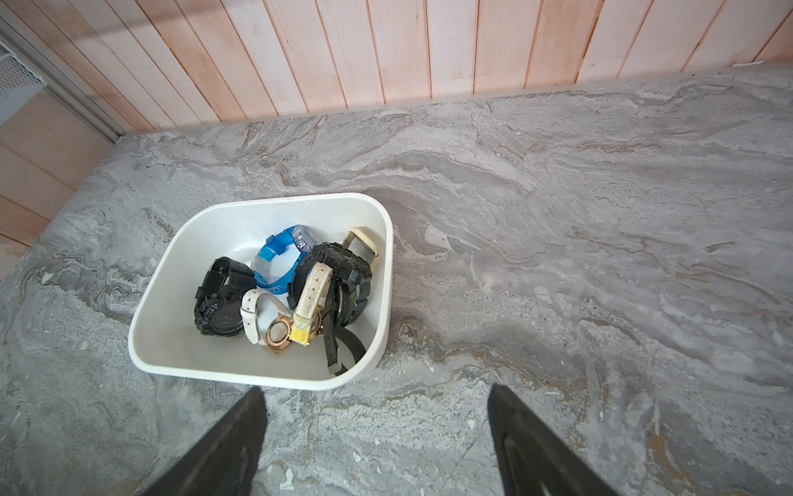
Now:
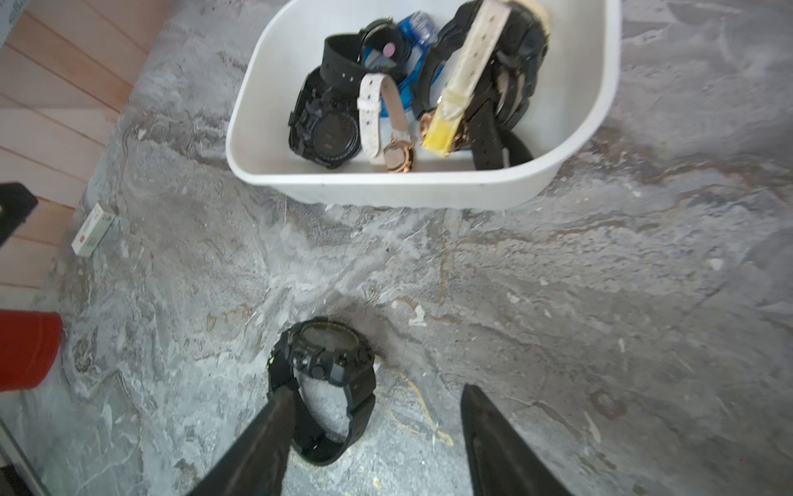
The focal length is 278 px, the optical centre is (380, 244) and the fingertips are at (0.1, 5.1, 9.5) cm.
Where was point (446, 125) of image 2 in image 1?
[302, 330]
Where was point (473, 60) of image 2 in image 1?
[309, 300]
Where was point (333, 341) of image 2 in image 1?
out of view
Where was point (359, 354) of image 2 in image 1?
out of view
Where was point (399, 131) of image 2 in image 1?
[282, 311]
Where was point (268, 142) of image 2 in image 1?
[173, 315]
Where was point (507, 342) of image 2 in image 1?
out of view
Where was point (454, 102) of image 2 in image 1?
[302, 321]
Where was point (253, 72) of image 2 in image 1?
[167, 261]
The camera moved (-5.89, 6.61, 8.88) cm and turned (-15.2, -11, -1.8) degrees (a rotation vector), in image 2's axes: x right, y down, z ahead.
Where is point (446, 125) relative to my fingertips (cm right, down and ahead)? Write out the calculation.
In image 1: (302, 330)
Lens distortion: small, but non-square pixels can throw off triangulation
Estimated depth ≈ 16.2 cm
Right of the camera ≈ 3.9 cm
Down from the camera ≈ -6.5 cm
From the fingertips = (right, down, depth) - fingertips = (3.9, -6.5, 16.2) - (0.1, 5.1, 9.5) = (3.8, -11.6, 6.7) cm
Between the fingers? no
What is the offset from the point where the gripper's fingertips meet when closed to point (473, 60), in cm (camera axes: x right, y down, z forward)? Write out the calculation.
In image 1: (309, 300)
Lens distortion: small, but non-square pixels can throw off triangulation
Estimated depth ≈ 14.3 cm
Right of the camera ≈ 4.8 cm
Down from the camera ≈ -8.8 cm
From the fingertips = (right, down, depth) - fingertips = (4.8, -8.8, 14.3) - (0.1, 5.1, 9.5) = (4.7, -13.9, 4.8) cm
Between the fingers? no
